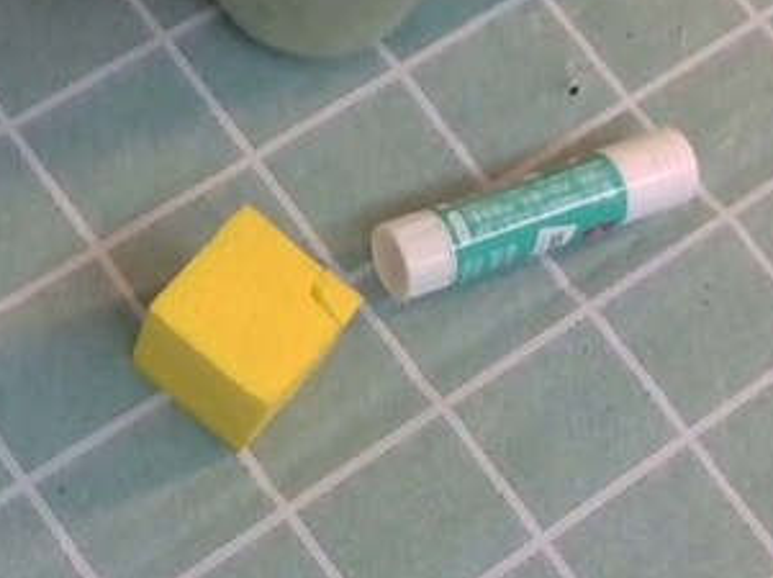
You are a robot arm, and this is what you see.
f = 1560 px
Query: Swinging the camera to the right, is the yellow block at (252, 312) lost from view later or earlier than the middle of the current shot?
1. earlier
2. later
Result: 1. earlier
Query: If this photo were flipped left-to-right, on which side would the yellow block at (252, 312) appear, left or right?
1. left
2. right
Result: 2. right
